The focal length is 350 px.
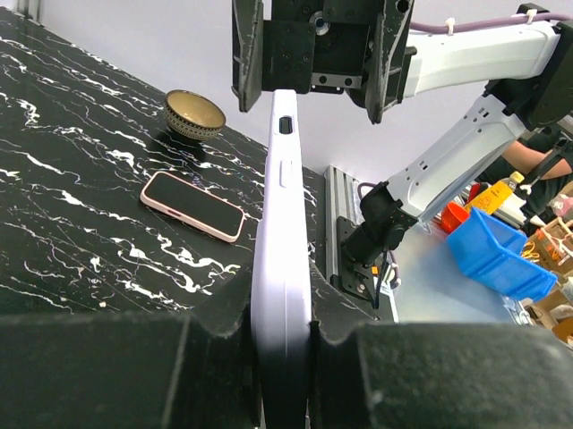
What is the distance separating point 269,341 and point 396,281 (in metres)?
0.629

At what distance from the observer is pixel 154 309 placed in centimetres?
38.7

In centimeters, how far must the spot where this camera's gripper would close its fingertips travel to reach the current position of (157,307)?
29.3

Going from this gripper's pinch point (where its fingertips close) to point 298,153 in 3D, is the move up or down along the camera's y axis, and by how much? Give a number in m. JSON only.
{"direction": "up", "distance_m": 0.042}

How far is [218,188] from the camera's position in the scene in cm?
59.8

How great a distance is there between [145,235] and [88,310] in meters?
0.125

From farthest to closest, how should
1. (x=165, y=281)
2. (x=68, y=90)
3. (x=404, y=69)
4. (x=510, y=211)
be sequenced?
(x=510, y=211) → (x=68, y=90) → (x=165, y=281) → (x=404, y=69)

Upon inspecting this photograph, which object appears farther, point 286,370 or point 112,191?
point 112,191

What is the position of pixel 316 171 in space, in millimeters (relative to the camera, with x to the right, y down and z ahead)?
(75, -122, 912)

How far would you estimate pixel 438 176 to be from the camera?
1.675 ft

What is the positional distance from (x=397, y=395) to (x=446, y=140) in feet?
1.752

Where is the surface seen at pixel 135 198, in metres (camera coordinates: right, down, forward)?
(-0.213, -0.026, 0.487)

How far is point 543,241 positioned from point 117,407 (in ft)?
12.803

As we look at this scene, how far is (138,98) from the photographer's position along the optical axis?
2.192 feet

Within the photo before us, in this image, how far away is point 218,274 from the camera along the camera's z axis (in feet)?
1.532

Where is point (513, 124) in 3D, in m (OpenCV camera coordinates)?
(0.295, -0.122, 0.451)

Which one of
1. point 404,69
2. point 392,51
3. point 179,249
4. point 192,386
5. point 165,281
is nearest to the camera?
point 192,386

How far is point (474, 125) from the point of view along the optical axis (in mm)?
475

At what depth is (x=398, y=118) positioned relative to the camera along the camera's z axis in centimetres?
82.0

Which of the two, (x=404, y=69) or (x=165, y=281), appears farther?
(x=165, y=281)

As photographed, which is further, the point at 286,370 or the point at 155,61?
the point at 155,61

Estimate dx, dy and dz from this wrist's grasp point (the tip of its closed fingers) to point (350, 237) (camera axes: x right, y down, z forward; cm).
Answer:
(11.6, 1.6, 48.5)

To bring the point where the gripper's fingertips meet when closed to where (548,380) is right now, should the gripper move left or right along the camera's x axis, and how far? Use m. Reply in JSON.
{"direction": "right", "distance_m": 0.025}

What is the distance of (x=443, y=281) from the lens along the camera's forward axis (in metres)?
0.771

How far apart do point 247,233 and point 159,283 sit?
0.574ft

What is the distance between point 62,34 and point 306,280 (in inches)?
34.09

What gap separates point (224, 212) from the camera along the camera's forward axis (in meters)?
0.544
